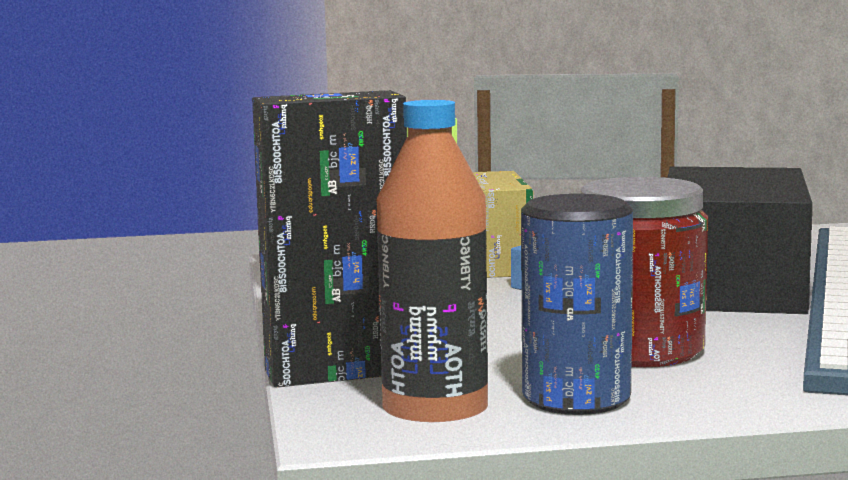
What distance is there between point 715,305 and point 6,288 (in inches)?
160.19

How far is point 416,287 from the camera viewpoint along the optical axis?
0.817 metres

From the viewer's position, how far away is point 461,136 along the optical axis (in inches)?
222.61

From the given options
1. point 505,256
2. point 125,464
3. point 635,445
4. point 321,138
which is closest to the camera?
point 635,445

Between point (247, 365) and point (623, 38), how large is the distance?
184.5cm

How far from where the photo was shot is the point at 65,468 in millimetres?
3154

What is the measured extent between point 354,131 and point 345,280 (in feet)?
0.311

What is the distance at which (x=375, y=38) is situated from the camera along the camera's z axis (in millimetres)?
6020

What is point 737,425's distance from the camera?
32.16 inches

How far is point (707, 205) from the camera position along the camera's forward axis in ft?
3.414

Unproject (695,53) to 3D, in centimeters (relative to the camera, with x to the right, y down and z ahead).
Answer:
(88.2, -60.6, 462.3)

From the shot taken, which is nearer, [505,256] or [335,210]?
[335,210]

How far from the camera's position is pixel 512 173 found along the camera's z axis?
1.235 m

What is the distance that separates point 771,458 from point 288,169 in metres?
0.334

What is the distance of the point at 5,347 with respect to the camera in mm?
4096

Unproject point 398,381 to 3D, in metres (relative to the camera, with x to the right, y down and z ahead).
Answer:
(-0.015, 0.083, 0.836)
